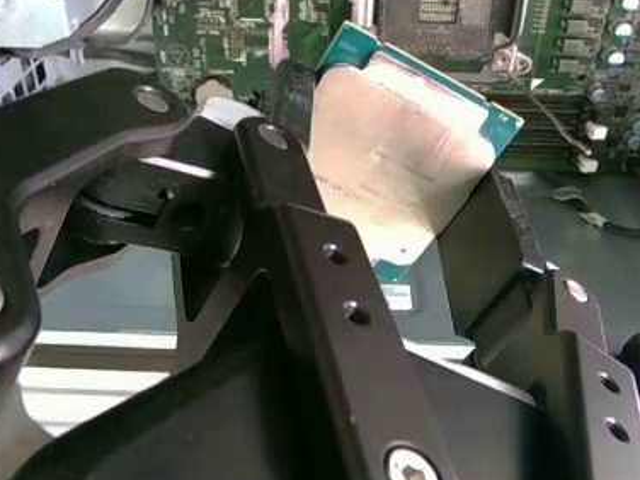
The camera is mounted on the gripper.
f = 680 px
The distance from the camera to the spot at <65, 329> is 261 mm.
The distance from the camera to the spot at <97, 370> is 269 mm.
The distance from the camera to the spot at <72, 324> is 263 mm.
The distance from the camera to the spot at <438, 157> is 142 mm.
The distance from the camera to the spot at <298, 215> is 91 mm.
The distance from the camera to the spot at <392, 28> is 331 mm.
